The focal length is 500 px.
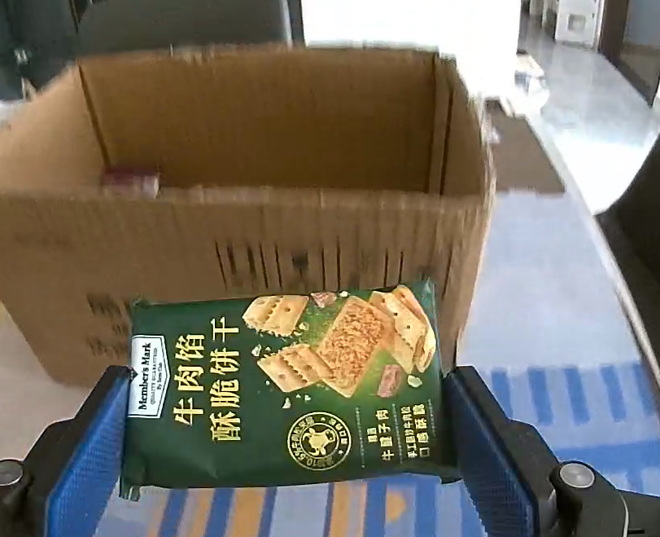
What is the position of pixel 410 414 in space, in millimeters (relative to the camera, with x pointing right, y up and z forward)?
(18, -33, 108)

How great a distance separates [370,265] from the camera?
0.551ft

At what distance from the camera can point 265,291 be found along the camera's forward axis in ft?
0.598

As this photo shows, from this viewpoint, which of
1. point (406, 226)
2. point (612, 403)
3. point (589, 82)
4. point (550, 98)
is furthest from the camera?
point (589, 82)

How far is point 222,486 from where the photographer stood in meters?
0.100

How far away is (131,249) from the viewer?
17.7 centimetres

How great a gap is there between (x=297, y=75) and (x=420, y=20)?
1115 millimetres

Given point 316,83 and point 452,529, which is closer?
point 452,529

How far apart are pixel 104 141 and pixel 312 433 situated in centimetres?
27.8

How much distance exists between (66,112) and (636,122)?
2551 millimetres

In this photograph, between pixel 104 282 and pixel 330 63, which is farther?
pixel 330 63

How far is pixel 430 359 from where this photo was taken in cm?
11.5

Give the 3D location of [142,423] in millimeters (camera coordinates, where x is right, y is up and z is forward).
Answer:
(-41, -35, 102)

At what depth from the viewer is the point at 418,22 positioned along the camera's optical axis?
120.6 cm

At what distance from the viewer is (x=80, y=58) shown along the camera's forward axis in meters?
0.696

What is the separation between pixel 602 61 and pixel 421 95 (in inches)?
128.03

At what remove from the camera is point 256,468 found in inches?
3.98

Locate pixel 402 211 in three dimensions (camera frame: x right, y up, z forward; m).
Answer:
(0.022, 0.017, 0.151)

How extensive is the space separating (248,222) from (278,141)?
149 mm

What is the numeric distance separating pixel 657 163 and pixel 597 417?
20.99 inches

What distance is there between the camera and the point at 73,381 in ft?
0.873

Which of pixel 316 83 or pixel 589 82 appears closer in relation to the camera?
pixel 316 83

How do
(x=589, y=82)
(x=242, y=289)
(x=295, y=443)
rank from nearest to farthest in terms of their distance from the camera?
(x=295, y=443), (x=242, y=289), (x=589, y=82)
